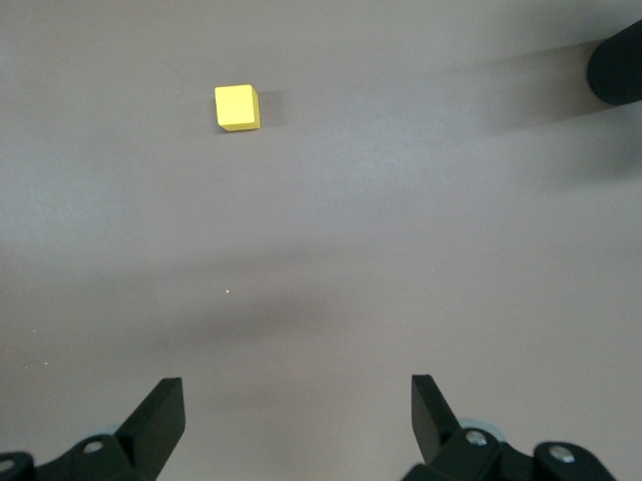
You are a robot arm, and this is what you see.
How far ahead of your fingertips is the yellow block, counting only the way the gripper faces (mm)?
about 371 millimeters

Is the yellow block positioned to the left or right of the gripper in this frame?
left

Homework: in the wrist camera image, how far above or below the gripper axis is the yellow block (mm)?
up: 204 millimeters

